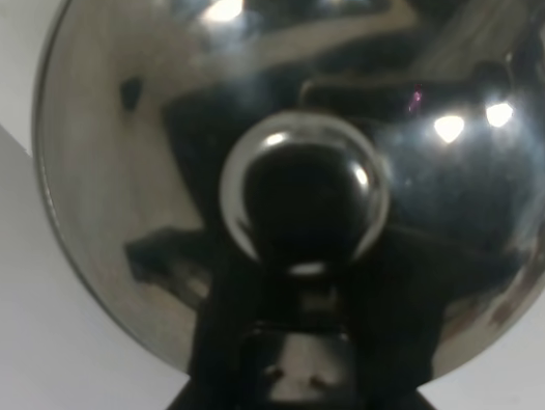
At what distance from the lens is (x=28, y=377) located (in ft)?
1.110

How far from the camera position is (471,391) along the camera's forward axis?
1.083ft

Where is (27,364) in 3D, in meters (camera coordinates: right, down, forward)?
(-0.130, 0.085, 0.339)

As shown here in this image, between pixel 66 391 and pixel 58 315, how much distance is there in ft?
0.138

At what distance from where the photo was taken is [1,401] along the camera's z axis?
1.077 feet

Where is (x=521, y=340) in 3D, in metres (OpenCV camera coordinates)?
(0.111, 0.060, 0.283)

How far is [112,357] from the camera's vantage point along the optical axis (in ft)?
1.233

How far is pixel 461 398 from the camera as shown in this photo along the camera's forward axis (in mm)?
338

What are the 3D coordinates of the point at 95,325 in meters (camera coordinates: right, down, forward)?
(-0.103, 0.070, 0.372)

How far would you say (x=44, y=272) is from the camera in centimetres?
35.7

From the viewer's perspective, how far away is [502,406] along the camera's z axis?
330 mm

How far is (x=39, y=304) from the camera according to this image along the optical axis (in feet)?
1.155

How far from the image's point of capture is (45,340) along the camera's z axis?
34.9 centimetres

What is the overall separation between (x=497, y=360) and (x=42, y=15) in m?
0.251
